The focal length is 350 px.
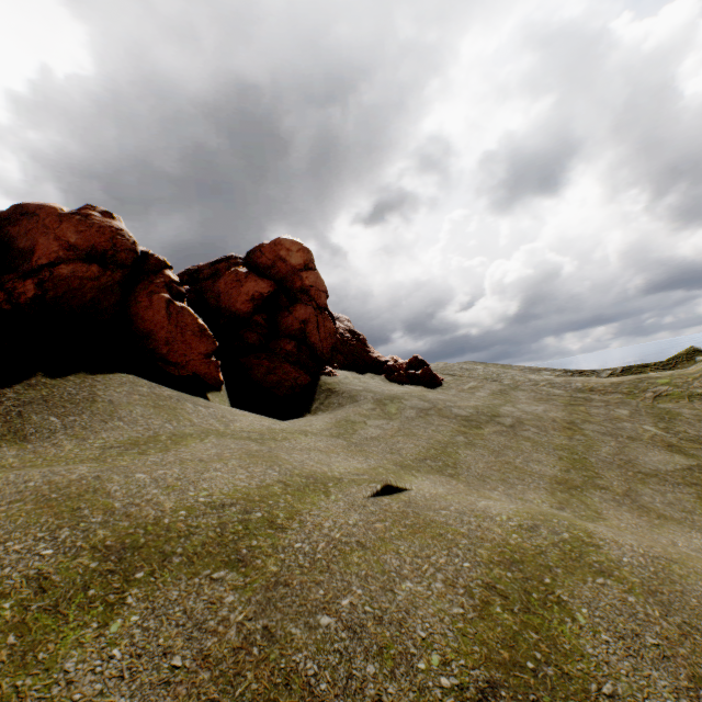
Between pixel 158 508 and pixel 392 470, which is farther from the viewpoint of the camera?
pixel 392 470

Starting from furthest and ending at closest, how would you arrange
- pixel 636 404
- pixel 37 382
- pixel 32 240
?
pixel 636 404, pixel 32 240, pixel 37 382

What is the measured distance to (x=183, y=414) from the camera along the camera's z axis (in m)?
8.45

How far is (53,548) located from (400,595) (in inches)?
139

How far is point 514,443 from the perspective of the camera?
11906 mm

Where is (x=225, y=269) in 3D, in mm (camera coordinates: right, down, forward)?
(-7056, -4591, 19719)

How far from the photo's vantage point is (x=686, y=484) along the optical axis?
10.0m

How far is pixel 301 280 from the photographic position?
19.8m

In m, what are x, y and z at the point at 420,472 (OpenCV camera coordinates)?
(1.67, 2.90, 8.41)

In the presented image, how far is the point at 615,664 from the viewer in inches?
128

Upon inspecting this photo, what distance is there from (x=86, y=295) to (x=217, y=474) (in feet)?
25.5

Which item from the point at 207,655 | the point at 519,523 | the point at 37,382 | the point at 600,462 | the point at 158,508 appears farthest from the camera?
the point at 600,462

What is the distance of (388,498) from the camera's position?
5887 mm

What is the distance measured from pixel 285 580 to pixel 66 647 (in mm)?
1743

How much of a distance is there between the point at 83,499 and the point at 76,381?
15.9 feet

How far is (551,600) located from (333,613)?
2.47 m

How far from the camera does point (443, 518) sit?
17.5ft

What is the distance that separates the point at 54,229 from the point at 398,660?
41.1 ft

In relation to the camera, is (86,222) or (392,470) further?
(86,222)

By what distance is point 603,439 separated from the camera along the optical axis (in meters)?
12.9

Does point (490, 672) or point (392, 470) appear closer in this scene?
point (490, 672)

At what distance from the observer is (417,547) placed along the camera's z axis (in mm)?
4391

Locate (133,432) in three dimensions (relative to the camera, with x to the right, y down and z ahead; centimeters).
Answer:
(-438, 164, 706)
